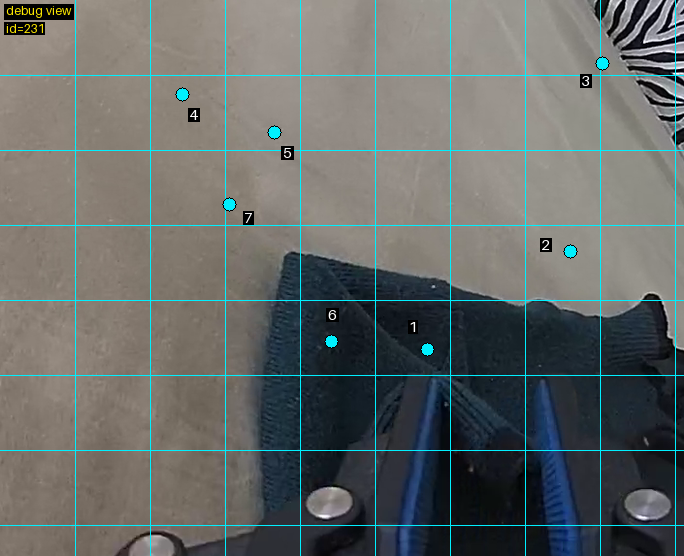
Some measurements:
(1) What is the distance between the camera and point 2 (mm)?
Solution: Approximately 304 mm.
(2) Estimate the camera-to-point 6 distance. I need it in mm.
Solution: Approximately 168 mm.
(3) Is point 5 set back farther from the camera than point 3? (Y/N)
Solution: N.
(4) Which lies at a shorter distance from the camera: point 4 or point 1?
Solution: Point 4.
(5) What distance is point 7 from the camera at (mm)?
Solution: Approximately 166 mm.
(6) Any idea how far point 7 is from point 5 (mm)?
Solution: Approximately 32 mm.
